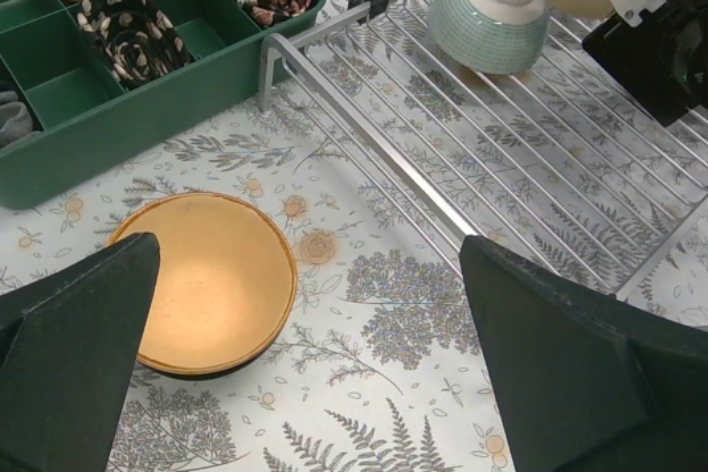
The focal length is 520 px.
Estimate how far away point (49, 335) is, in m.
0.09
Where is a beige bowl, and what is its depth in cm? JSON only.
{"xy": [578, 0], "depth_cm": 49.3}
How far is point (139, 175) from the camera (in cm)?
41.7
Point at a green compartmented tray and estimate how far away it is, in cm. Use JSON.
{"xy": [95, 123], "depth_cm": 34.1}
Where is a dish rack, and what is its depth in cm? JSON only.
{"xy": [543, 160], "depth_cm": 46.7}
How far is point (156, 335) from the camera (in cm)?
27.9
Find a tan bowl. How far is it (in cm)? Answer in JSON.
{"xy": [228, 271], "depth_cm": 31.0}
